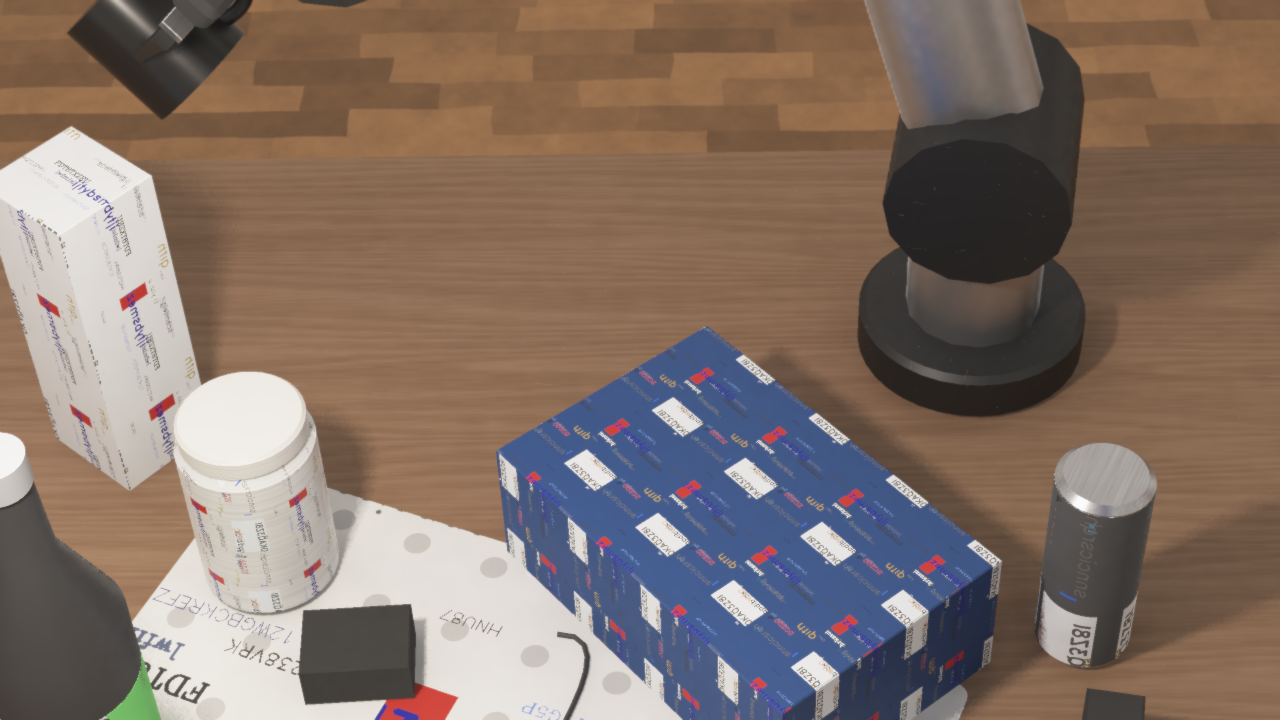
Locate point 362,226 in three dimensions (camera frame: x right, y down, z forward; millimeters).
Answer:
(-191, -92, 1572)

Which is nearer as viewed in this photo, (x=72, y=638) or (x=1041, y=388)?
(x=72, y=638)

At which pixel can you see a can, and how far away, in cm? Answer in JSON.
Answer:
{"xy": [1094, 553], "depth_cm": 120.7}

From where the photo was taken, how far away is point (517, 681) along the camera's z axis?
1285 mm

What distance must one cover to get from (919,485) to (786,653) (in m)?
0.234

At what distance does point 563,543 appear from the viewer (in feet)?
4.193

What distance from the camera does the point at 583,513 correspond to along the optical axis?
1.255 metres

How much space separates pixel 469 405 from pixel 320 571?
17.2 cm

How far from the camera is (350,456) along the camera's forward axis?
55.71 inches

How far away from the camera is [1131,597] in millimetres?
1244

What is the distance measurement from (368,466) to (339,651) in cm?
17.1

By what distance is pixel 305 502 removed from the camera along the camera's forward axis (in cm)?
127.8

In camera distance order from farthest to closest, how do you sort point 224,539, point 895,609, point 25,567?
point 224,539
point 895,609
point 25,567

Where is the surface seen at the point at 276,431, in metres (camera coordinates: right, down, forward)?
(-0.199, 0.039, 1.253)

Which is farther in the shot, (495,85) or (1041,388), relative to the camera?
(495,85)

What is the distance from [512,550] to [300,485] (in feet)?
0.473

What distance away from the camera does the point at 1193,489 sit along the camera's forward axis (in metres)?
1.371

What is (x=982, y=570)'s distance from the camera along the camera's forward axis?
3.991ft
